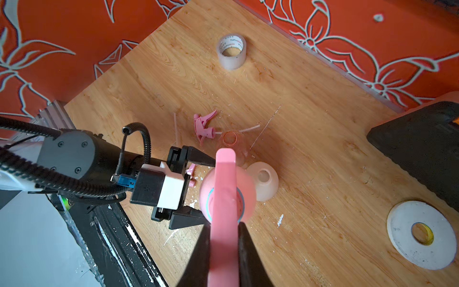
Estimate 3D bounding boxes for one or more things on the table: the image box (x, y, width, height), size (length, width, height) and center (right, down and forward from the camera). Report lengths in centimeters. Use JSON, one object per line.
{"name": "white tape roll", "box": [216, 34, 30, 36], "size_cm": [9.5, 8.5, 4.8], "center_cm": [0.7, -27.3, 51.4]}

